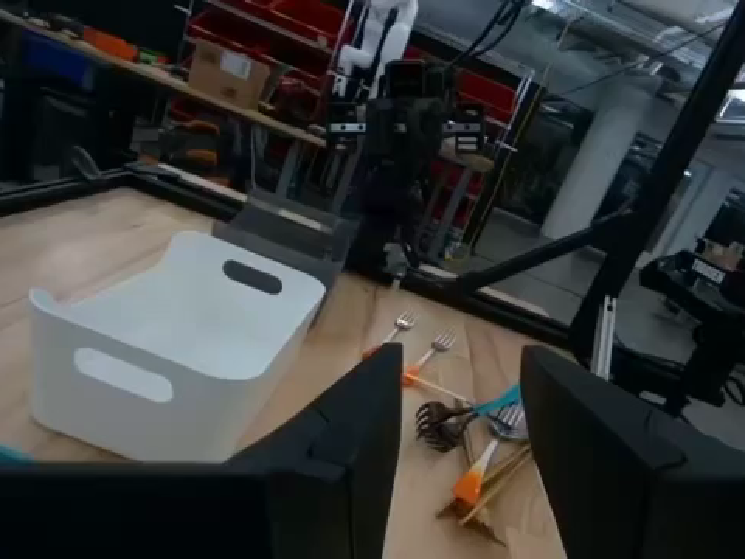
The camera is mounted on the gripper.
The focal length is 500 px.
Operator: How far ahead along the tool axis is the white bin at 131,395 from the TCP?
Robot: roughly 0.149 meters
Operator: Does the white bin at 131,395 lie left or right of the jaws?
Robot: left
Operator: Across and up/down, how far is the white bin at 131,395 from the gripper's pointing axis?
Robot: left by 0.177 meters and down by 0.101 meters
